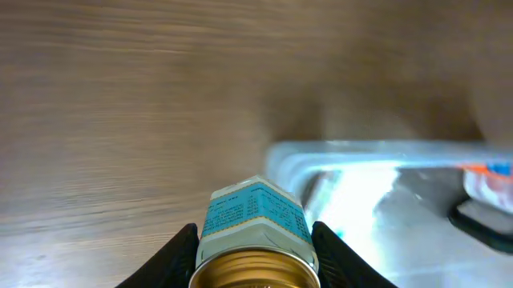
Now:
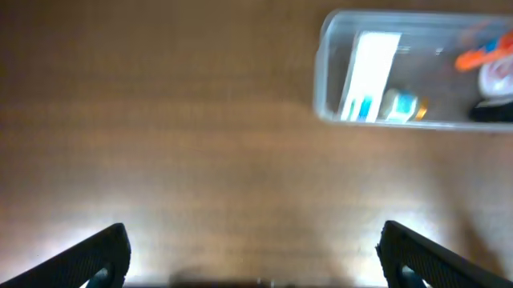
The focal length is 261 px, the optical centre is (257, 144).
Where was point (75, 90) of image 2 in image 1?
out of view
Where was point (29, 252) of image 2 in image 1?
out of view
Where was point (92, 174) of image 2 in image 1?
out of view
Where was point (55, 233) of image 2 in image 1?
out of view
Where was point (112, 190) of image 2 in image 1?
out of view
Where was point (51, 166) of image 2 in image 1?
out of view
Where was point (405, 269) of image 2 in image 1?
on the gripper
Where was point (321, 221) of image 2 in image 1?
out of view
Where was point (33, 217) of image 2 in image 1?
out of view
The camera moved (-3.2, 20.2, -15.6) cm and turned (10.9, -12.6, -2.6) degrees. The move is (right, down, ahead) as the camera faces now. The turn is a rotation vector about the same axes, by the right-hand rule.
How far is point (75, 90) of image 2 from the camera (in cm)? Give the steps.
Same point in image 1: out of view, so can't triangulate
Estimated depth ~ 41.9 cm
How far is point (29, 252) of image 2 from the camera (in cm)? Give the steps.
Same point in image 1: out of view, so can't triangulate
Estimated depth ~ 43.4 cm
